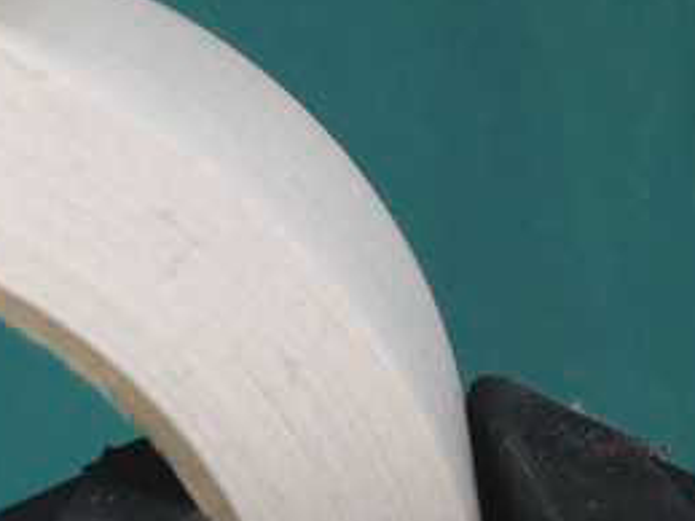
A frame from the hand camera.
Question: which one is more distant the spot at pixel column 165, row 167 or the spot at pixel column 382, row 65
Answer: The spot at pixel column 382, row 65.

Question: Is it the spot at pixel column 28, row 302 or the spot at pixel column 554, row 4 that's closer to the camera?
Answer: The spot at pixel column 28, row 302.

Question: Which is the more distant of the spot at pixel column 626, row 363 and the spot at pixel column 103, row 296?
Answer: The spot at pixel column 626, row 363.

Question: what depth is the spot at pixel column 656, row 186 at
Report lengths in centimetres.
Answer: 30.7 cm.

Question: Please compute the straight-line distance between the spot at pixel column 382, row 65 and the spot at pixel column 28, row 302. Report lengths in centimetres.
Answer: 20.1 cm.

